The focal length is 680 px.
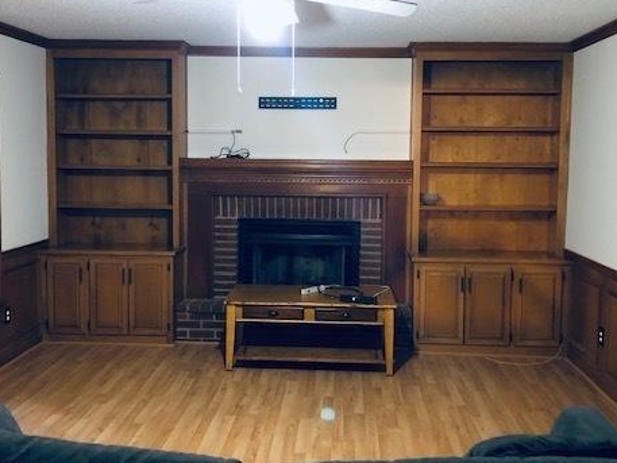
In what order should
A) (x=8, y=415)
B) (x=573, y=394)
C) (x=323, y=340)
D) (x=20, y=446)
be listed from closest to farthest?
1. (x=20, y=446)
2. (x=8, y=415)
3. (x=573, y=394)
4. (x=323, y=340)

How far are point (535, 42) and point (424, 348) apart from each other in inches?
98.1

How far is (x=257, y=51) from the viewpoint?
552 centimetres

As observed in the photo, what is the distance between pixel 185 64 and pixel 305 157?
4.06ft

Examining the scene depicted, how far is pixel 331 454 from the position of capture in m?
3.52

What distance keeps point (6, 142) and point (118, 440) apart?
243 cm

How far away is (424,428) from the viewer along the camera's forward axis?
12.6 ft

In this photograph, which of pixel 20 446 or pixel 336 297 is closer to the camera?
pixel 20 446

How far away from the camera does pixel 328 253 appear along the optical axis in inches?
221

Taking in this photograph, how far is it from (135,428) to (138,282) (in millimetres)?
1741

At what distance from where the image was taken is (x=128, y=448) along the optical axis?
62.7 inches

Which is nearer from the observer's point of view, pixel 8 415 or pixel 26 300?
pixel 8 415

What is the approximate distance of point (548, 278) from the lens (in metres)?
5.17

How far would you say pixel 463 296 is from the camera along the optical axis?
521cm

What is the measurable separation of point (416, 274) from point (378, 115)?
1360 mm

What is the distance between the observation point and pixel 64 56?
539 cm

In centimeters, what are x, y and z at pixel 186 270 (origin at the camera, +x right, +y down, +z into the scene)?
(-101, 33, 567)

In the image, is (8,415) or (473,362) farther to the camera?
(473,362)

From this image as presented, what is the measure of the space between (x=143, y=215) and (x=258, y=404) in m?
2.24

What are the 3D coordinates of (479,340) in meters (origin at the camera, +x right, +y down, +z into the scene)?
(1.32, 0.84, 5.25)

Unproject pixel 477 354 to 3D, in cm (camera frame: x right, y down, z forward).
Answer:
(131, 95, 527)

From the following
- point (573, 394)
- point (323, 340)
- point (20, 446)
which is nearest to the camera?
point (20, 446)

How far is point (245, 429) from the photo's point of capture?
3.82 meters
